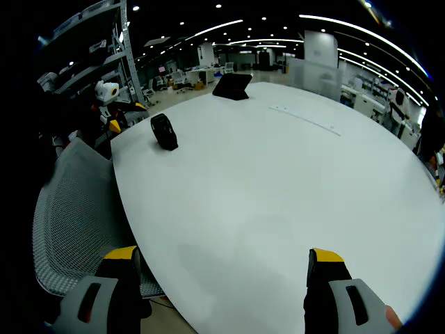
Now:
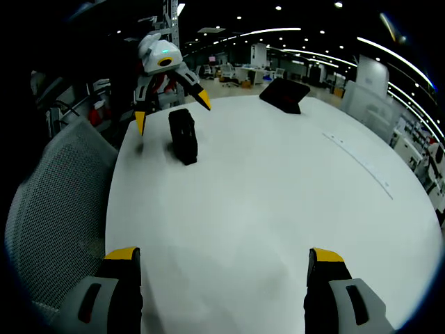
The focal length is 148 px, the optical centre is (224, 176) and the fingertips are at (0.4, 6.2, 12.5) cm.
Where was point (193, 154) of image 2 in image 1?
[175, 144]
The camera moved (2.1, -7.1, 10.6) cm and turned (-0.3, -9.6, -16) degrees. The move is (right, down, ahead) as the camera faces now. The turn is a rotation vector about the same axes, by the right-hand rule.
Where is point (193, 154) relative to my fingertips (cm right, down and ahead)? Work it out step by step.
Same point in image 1: (175, 144)
Lens distortion: too large to triangulate
Depth by eye ≈ 27.2 cm
Right of the camera ≈ -5.8 cm
Down from the camera ≈ -4.2 cm
Offset = (right, down, depth) - fingertips = (-5.8, -4.2, 27.2) - (0.4, 6.2, 12.5) = (-6.2, -10.4, 14.7) cm
Is that point where the fingertips would close? no
